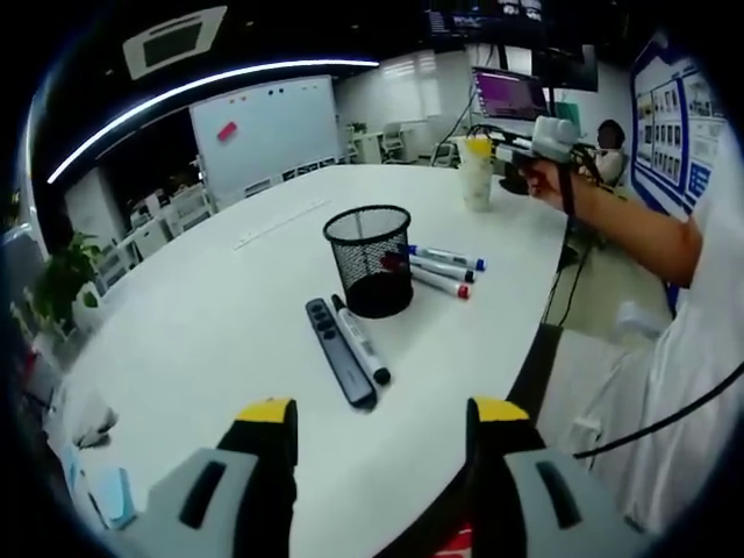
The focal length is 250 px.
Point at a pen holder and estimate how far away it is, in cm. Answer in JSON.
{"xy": [386, 293], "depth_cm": 25.3}
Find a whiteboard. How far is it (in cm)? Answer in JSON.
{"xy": [285, 130], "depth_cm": 115.6}
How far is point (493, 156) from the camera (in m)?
0.39
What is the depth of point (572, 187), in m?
0.28
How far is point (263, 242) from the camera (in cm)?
50.9
